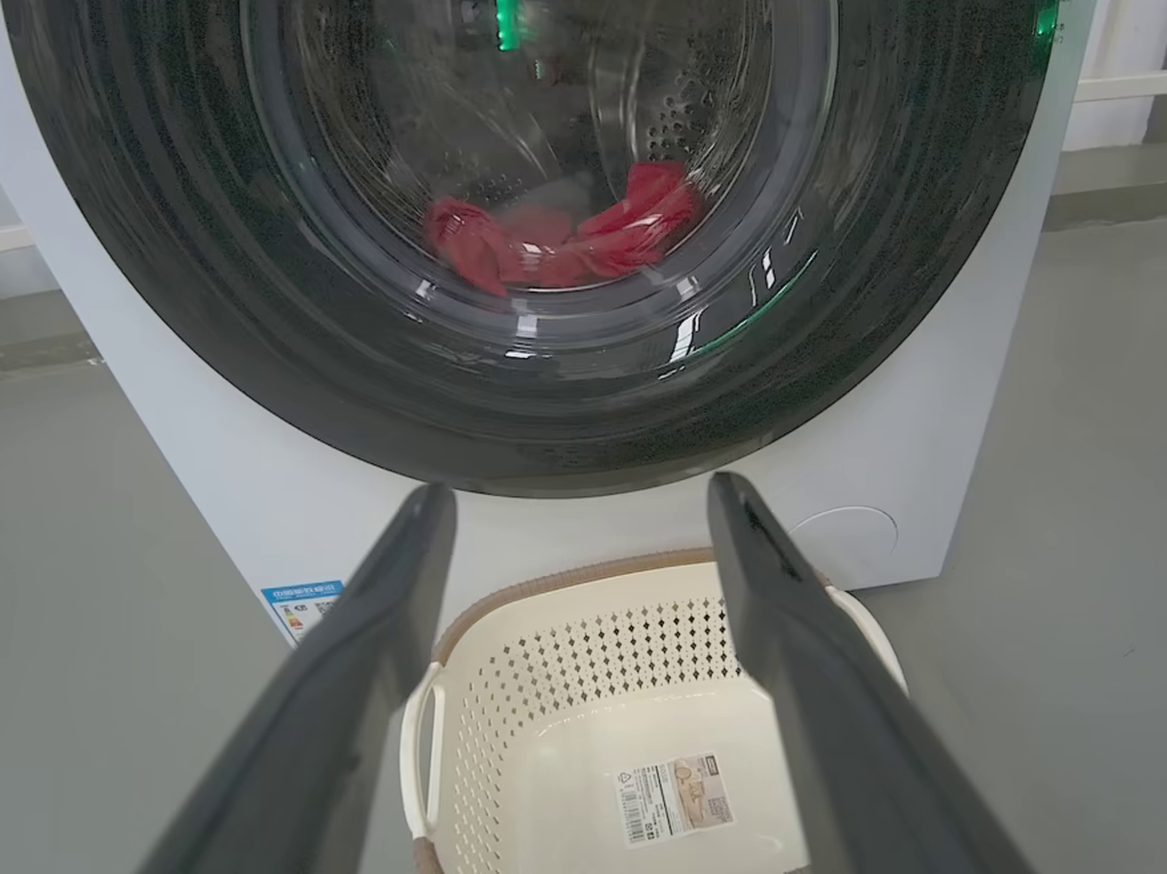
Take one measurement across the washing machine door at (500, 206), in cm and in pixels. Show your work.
Actual size ≈ 42.5 cm
Edge pixels: (79, 206), (997, 206)
Size in pixels = 997 - 79 = 918 px
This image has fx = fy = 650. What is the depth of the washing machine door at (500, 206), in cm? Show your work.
Distance = focal length · actual size / size in pixels = 650 · 42.5 / 918 = 30.1 cm
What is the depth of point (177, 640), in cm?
61.7
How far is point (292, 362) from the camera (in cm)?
33.8
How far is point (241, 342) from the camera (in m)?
0.324
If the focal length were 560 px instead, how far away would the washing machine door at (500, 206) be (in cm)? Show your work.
Distance = focal length · actual size / size in pixels = 560 · 42.5 / 918 = 25.9 cm
